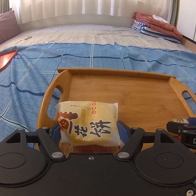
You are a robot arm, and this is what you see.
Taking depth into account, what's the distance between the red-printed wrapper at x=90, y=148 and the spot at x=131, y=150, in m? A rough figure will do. 0.09 metres
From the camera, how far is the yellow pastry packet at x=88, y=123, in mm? 140 millimetres
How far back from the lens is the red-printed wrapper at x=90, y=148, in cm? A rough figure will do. 14 centimetres
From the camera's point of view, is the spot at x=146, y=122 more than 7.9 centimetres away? yes
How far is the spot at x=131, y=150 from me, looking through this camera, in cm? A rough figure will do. 6 centimetres
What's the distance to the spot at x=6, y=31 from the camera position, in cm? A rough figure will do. 77 centimetres
